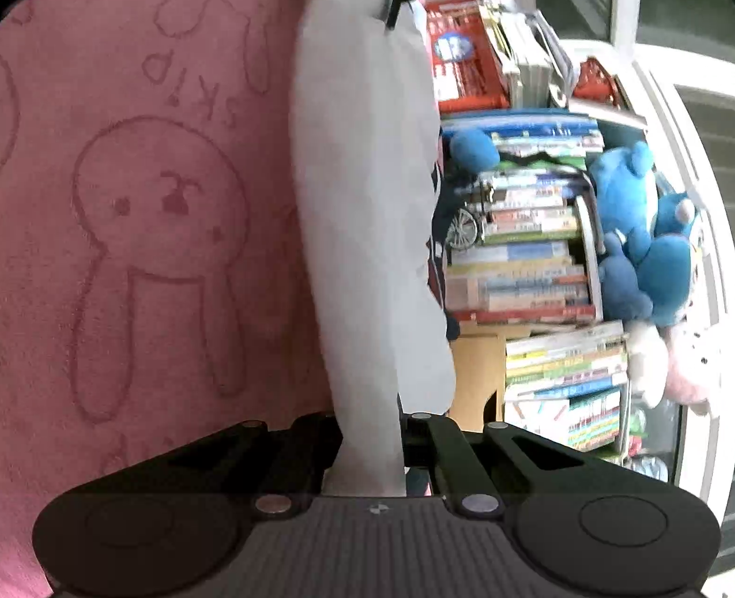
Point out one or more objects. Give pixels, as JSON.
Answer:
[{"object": "white garment", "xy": [366, 228]}, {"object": "pink plush", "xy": [691, 369]}]

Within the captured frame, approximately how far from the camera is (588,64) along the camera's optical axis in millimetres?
467

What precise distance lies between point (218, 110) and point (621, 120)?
24.58 inches

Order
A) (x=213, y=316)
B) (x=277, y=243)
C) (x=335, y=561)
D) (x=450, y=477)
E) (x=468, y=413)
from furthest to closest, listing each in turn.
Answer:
(x=468, y=413)
(x=277, y=243)
(x=213, y=316)
(x=450, y=477)
(x=335, y=561)

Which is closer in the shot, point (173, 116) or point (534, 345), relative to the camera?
point (173, 116)

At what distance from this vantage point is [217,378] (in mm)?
108

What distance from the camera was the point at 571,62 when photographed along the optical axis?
0.42 meters

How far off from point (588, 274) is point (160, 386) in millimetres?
532

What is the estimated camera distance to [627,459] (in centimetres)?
40.9

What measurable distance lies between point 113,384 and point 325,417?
0.06m

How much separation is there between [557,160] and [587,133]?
78 mm

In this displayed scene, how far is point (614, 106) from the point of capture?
43.9 cm

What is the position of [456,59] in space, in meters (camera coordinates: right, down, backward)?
(0.160, -0.450, -0.540)

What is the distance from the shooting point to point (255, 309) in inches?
5.12

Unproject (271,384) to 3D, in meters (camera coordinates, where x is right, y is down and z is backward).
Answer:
(-0.038, 0.033, -0.134)

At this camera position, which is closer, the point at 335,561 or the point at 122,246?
the point at 335,561

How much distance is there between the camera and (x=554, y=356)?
479mm

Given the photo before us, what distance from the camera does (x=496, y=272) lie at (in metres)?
0.51
